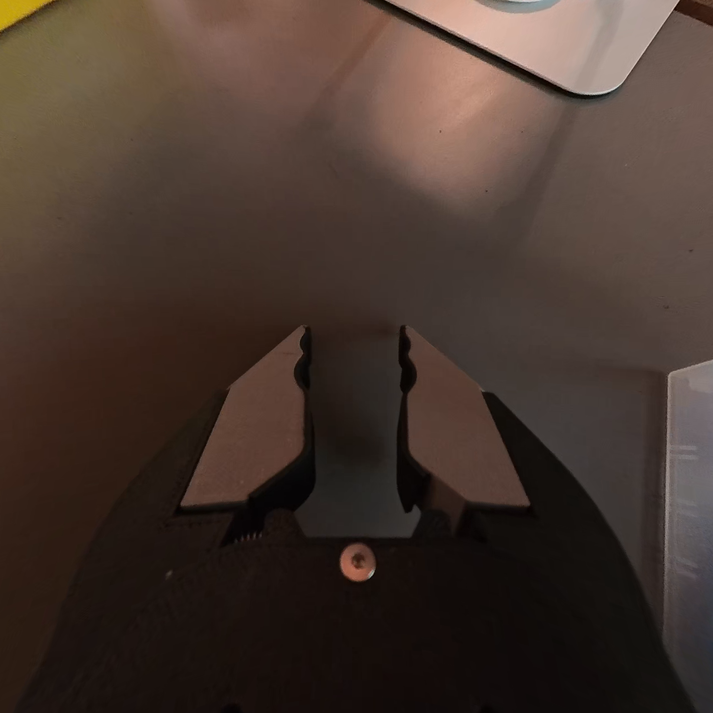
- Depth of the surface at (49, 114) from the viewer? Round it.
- 19 centimeters.
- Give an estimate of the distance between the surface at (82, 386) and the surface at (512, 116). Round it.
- 30 centimeters.
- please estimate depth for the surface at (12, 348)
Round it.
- 15 centimeters.
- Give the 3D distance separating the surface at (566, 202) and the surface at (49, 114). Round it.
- 33 centimeters.
